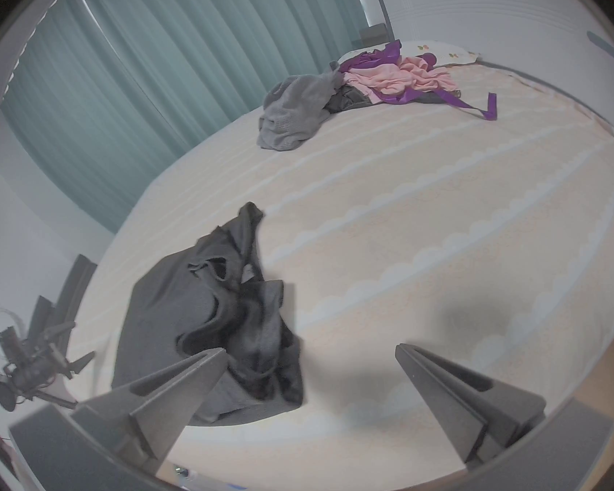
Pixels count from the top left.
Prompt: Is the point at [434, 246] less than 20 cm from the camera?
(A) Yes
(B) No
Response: A

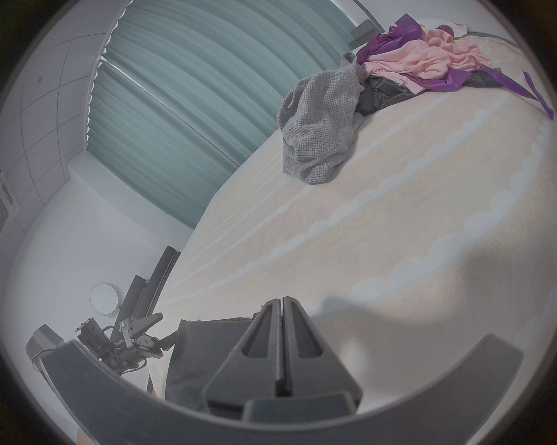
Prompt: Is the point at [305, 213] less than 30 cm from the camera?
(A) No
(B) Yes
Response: B

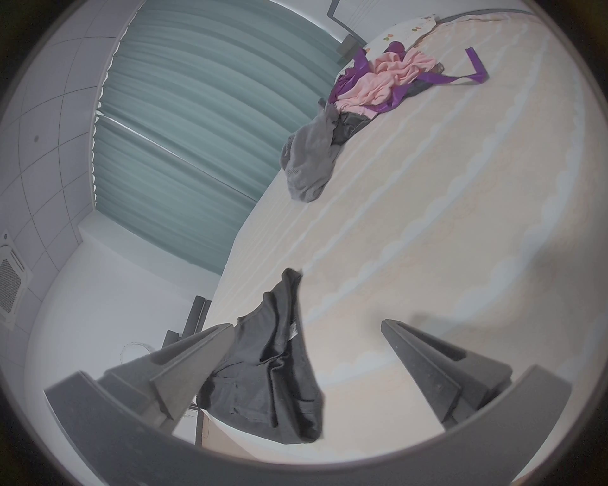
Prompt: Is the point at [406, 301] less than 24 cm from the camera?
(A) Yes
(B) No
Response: A

